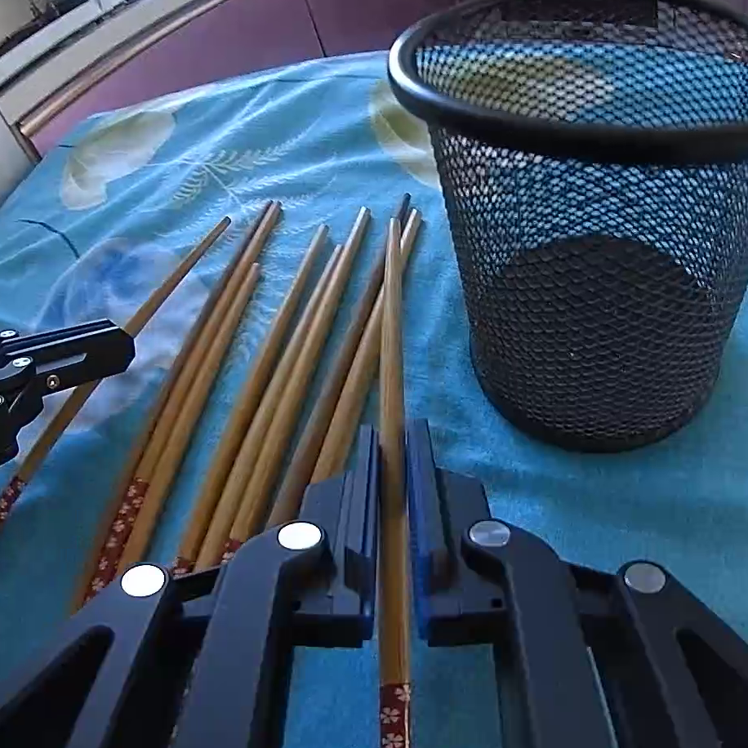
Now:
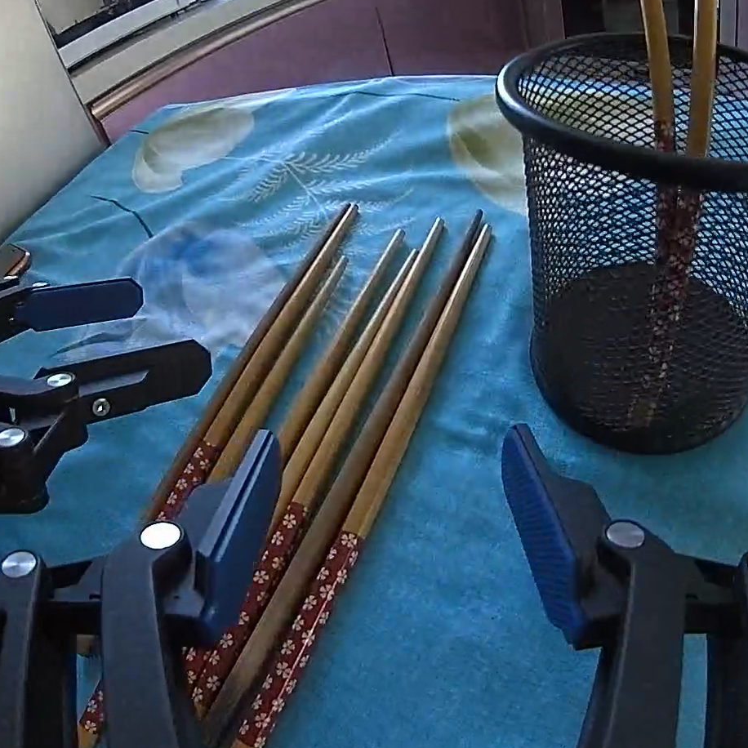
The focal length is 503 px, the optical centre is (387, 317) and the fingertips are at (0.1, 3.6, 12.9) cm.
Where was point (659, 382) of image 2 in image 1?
[613, 374]
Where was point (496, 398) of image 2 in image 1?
[437, 404]
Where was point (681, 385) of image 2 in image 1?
[639, 375]
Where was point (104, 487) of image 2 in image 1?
[50, 531]
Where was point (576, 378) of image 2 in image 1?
[518, 376]
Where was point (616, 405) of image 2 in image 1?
[566, 402]
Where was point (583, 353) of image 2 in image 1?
[522, 348]
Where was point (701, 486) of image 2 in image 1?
[673, 481]
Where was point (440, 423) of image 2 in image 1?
[378, 438]
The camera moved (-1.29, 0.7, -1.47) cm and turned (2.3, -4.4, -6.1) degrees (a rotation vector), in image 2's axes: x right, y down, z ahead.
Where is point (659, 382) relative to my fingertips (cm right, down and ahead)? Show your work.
Match in image 1: (613, 374)
Lens distortion: significant, but it mostly cancels in the depth
Corrected for the turn = (613, 374) rotated by (-2.3, 4.4, 6.1) degrees = (654, 424)
Shift in y = 424 - 382 = 42 px
Pixels from centre = 424 - 317 = 107 px
Depth = (focal length * move down - pixels from centre * move ahead) / shift = (503 * 0.7 - 107 * (-1.47)) / 42 = (352.1 - (-157.29)) / 42 = 509.39 / 42 = 12.1 cm
Right of the camera ~ 7.4 cm
Down from the camera ~ 1.8 cm
From the fingertips = (right, down, depth) - fingertips = (7.4, 1.8, 12.1) - (0.1, 3.6, 12.9) = (7.3, -1.8, -0.8) cm
Between the fingers? no
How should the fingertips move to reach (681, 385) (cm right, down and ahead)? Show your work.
Match in image 1: (639, 375)
Lens distortion: significant, but it mostly cancels in the depth
Corrected for the turn = (639, 375) rotated by (-2.3, 4.4, 6.1) degrees = (682, 428)
Shift in y = 428 - 385 = 43 px
Pixels from centre = 428 - 317 = 111 px
Depth = (focal length * move down - pixels from centre * move ahead) / shift = (503 * 0.7 - 111 * (-1.47)) / 43 = (352.1 - (-163.17)) / 43 = 515.27 / 43 = 12.0 cm
Right of the camera ~ 8.1 cm
Down from the camera ~ 1.9 cm
From the fingertips = (right, down, depth) - fingertips = (8.1, 1.9, 12.0) - (0.1, 3.6, 12.9) = (8.0, -1.7, -0.9) cm
Between the fingers? no
